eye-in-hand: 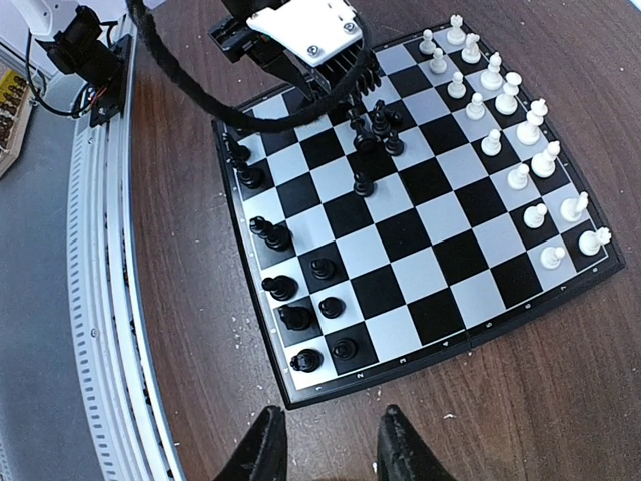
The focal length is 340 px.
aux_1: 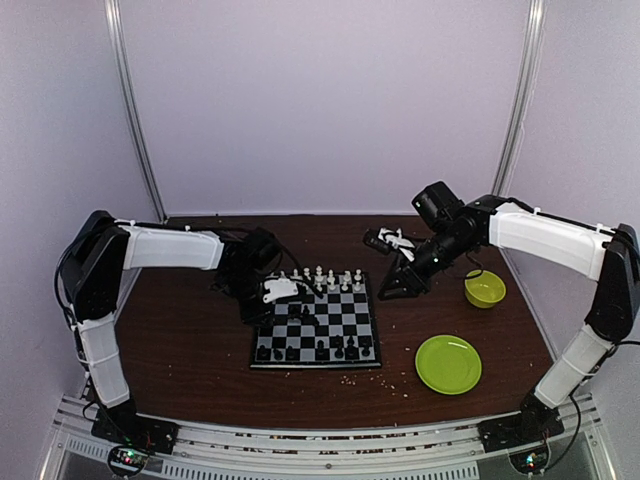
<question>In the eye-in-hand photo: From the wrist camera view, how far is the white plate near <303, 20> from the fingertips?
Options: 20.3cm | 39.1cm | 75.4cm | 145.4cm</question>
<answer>20.3cm</answer>
